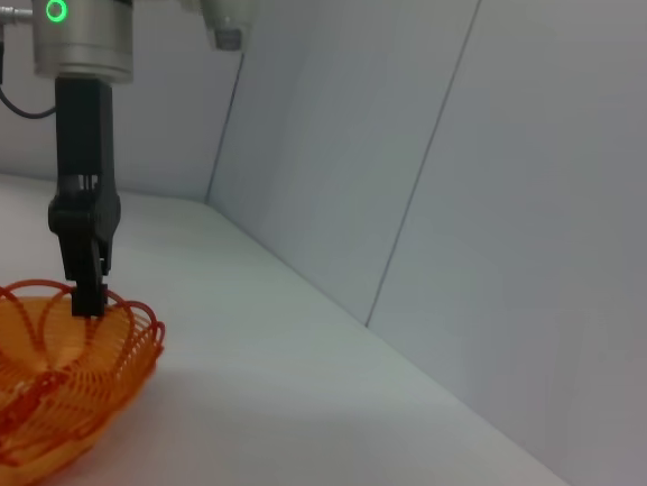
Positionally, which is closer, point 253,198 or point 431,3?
point 431,3

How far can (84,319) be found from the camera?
41.2 centimetres

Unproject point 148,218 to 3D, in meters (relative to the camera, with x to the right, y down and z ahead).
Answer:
(-0.207, -0.029, 0.805)

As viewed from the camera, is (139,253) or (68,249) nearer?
(68,249)

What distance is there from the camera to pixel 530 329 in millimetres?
512

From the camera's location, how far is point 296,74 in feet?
2.576

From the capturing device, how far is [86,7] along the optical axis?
1.192 feet

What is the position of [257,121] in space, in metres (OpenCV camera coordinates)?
(-0.083, -0.152, 0.852)

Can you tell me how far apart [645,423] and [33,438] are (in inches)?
14.40

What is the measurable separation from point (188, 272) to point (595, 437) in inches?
15.40

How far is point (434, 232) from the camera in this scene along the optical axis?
59.7 cm

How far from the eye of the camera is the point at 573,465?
48.2cm

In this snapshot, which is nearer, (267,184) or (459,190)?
(459,190)

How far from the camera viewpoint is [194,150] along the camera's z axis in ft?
2.982

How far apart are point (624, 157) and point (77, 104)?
34.6cm

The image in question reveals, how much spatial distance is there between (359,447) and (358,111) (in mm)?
361

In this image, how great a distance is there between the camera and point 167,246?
726mm

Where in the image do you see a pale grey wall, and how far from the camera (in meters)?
[536, 205], 0.513 meters

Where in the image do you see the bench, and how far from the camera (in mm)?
(321, 430), 455 mm
